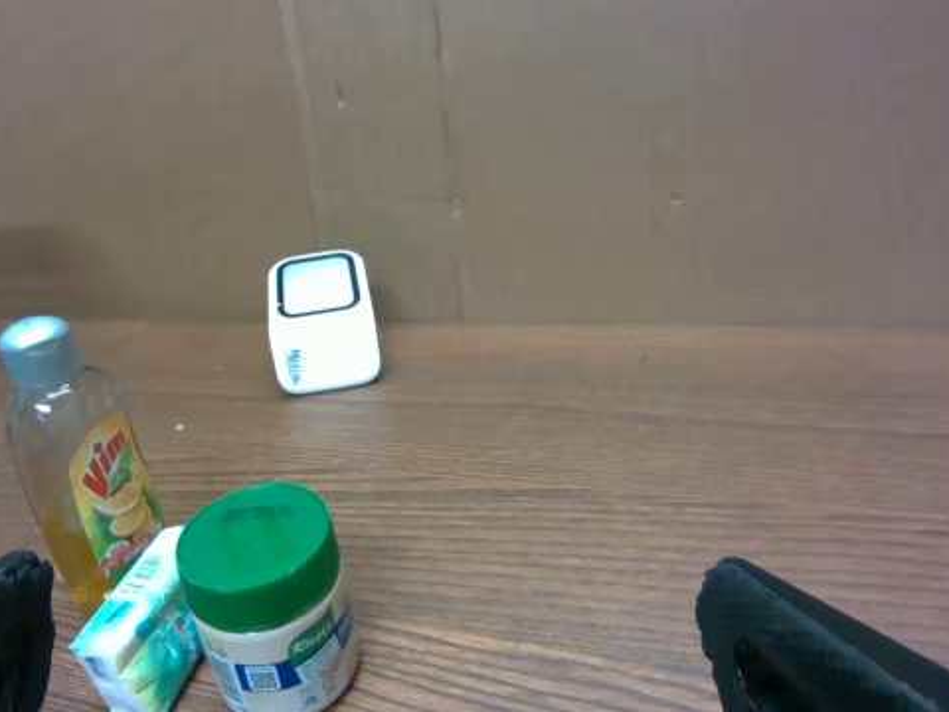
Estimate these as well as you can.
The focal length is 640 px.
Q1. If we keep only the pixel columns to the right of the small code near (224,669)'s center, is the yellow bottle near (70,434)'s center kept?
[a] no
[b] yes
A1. a

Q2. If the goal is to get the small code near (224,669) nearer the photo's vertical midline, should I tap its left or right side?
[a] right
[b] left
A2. b

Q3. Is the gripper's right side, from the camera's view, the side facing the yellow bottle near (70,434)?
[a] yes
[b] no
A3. b

